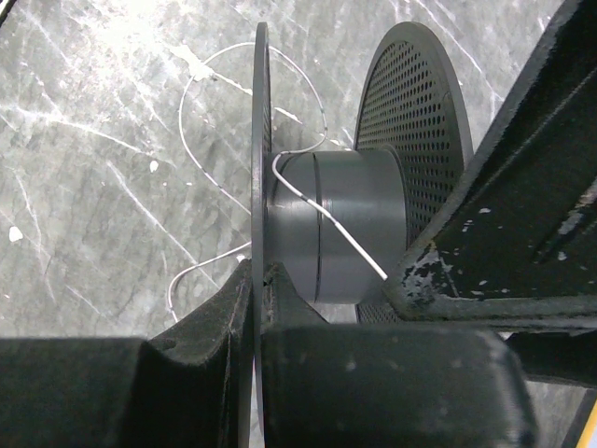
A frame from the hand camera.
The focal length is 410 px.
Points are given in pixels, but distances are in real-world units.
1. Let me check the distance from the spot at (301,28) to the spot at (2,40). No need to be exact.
About 0.22 m
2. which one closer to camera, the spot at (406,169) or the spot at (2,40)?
The spot at (406,169)
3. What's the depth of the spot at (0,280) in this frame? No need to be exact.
About 0.27 m
